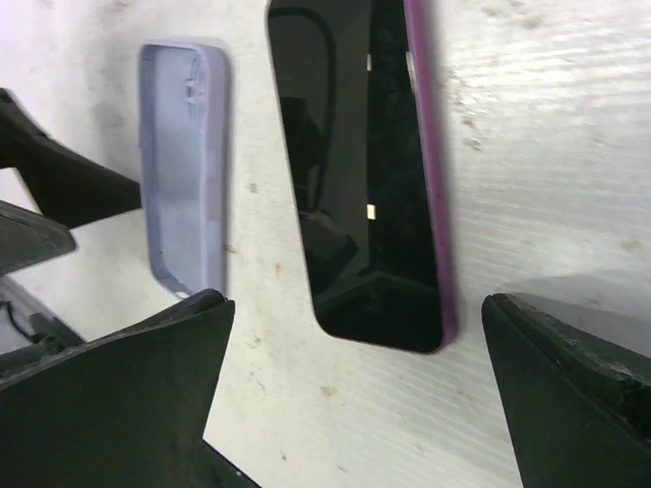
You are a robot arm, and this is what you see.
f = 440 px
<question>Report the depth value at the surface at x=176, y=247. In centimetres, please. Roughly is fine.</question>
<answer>30 cm, roughly.</answer>
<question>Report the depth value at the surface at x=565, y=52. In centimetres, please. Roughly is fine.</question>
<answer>12 cm, roughly.</answer>
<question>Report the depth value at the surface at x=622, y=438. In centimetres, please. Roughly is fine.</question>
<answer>7 cm, roughly.</answer>
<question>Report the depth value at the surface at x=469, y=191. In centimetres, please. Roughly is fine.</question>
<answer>15 cm, roughly.</answer>
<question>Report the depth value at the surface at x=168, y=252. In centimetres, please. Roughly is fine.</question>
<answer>31 cm, roughly.</answer>
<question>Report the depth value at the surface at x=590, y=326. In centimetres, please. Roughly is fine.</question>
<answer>13 cm, roughly.</answer>
